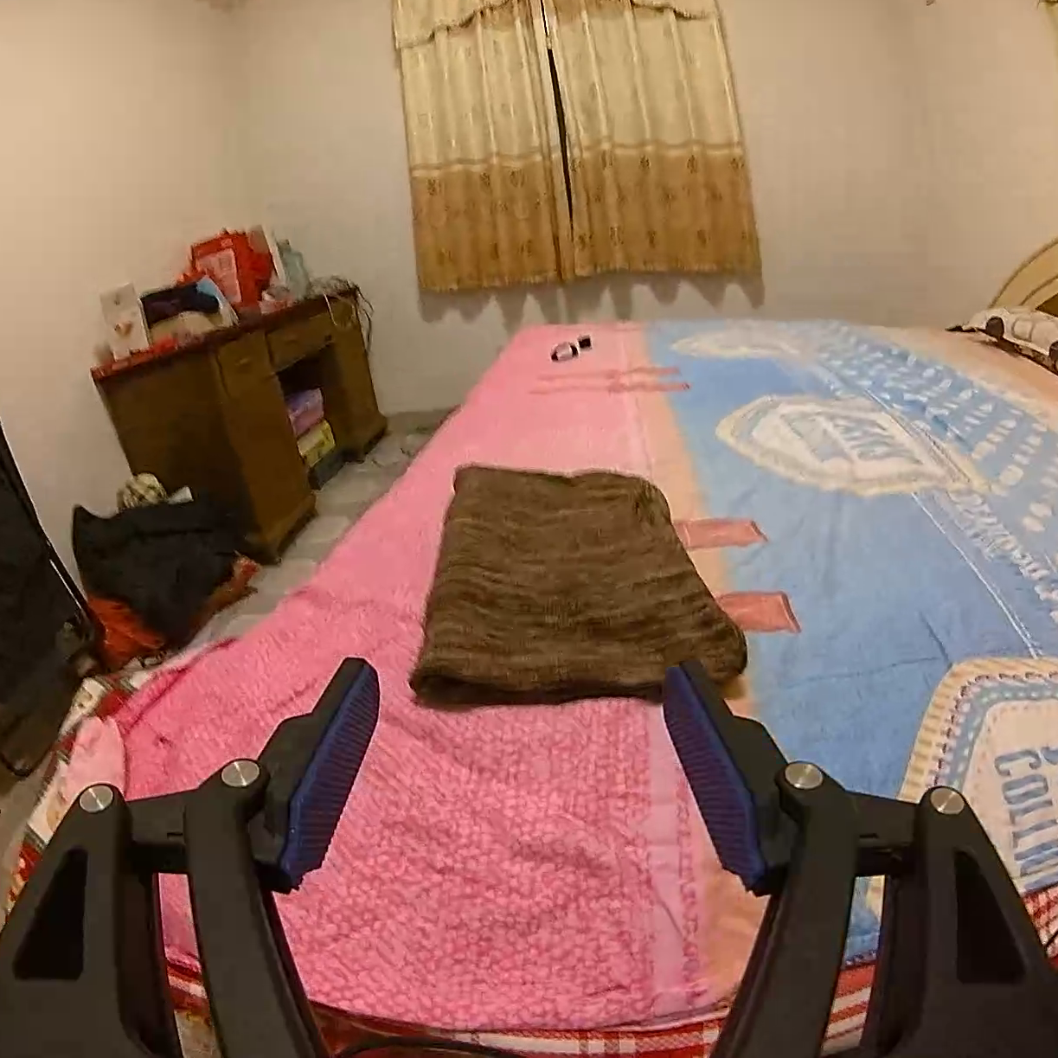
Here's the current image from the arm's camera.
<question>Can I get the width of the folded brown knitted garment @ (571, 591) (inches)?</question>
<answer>About 7.2 inches across.</answer>
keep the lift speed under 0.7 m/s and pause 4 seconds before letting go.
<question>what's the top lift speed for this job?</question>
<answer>the lift speed should stay under 0.7 m/s.</answer>
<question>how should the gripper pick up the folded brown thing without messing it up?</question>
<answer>grip it gently through all the layers and lift slowly so it doesn't come unfolded.</answer>
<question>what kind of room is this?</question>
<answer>a bedroom</answer>
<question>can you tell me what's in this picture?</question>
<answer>a two-fingered gripper is reaching toward a folded brown knit item on a bed with a pink and blue cover, with a cluttered wooden desk and a curtained window in the background.</answer>
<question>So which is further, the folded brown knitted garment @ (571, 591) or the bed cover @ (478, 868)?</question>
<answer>The folded brown knitted garment is farther.</answer>
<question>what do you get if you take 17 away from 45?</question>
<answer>45 minus 17 is 28.</answer>
